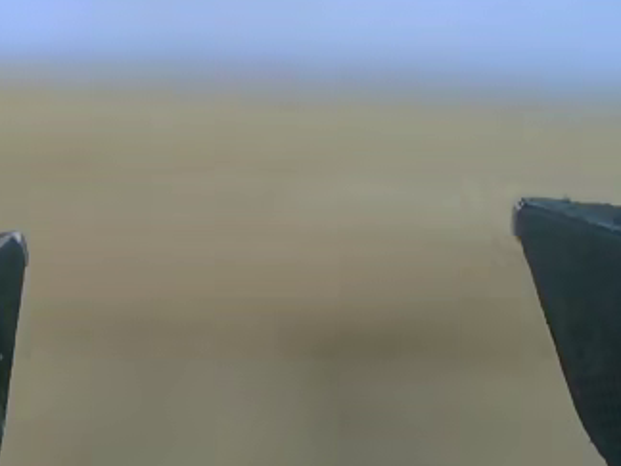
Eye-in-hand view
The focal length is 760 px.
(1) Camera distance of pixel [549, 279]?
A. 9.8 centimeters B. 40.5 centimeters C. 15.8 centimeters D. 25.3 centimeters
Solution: A
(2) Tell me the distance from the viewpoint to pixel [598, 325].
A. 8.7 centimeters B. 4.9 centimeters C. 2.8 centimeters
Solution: A
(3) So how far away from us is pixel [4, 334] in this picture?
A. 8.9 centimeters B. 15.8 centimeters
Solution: A
